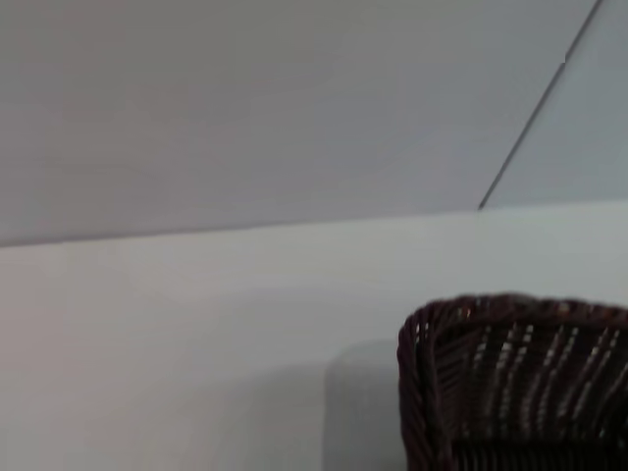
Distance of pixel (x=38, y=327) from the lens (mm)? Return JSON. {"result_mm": 403}
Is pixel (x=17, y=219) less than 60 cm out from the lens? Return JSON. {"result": true}
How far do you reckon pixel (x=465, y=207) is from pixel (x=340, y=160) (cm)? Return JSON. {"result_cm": 15}
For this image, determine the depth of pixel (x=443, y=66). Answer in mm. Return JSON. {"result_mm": 409}
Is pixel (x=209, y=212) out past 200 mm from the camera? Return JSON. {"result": true}
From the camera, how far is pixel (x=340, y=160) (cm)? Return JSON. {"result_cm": 46}
